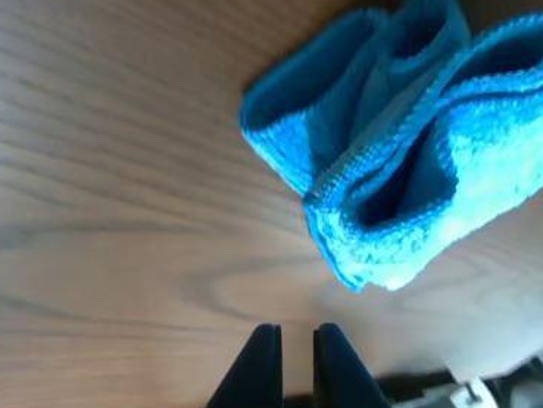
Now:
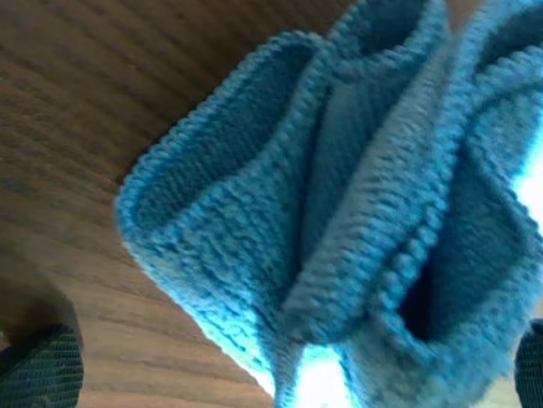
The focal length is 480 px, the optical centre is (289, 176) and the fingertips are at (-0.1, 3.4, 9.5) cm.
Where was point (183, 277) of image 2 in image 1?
[269, 153]
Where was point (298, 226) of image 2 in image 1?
[345, 136]
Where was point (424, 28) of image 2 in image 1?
[434, 43]
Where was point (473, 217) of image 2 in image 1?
[419, 167]
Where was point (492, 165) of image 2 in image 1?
[444, 143]
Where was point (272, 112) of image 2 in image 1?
[339, 64]
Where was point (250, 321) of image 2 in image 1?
[307, 179]
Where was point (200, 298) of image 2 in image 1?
[279, 165]
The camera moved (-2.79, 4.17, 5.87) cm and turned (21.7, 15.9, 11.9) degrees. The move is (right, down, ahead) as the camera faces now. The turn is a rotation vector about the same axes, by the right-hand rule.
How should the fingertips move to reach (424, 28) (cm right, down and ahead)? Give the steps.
Same point in image 1: (434, 43)
Lens distortion: small
Corrected for the turn = (434, 43) rotated by (-21.7, -15.9, -11.9) degrees = (284, 218)
Parallax in y = 218 - 28 = 190 px
Pixels from centre = 218 - 176 = 42 px
Depth = (focal length * move down - pixels from centre * move ahead) / parallax = (480 * 4.17 - 42 * 5.87) / 190 = (2001.6 - 246.54) / 190 = 1755.06 / 190 = 9.2 cm
Right of the camera = (x - centre x) * depth / focal length = (424 - 289) * 9.2 / 480 = 2.6 cm
Down from the camera = (y - centre y) * depth / focal length = (28 - 176) * 9.2 / 480 = -2.8 cm
From the fingertips = (right, down, depth) - fingertips = (2.6, -2.8, 9.2) - (-0.1, 3.4, 9.5) = (2.7, -6.2, -0.3) cm
If I closed now, would that point be between the fingertips? no
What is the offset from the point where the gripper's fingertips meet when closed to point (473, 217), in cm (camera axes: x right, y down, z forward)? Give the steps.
Same point in image 1: (419, 167)
Lens distortion: small
Corrected for the turn = (419, 167) rotated by (-21.7, -15.9, -11.9) degrees = (300, 339)
Parallax in x = 300 - 473 = -173 px
Pixels from centre = 300 - 289 = 11 px
Depth = (focal length * move right - pixels from centre * move ahead) / parallax = (480 * (-2.79) - 11 * 5.87) / (-173) = (-1339.2 - 64.57) / (-173) = -1403.77 / (-173) = 8.1 cm
Right of the camera = (x - centre x) * depth / focal length = (473 - 289) * 8.1 / 480 = 3.1 cm
Down from the camera = (y - centre y) * depth / focal length = (217 - 176) * 8.1 / 480 = 0.7 cm
From the fingertips = (right, down, depth) - fingertips = (3.1, 0.7, 8.1) - (-0.1, 3.4, 9.5) = (3.2, -2.7, -1.4) cm
If I closed now, would that point be between the fingertips? no
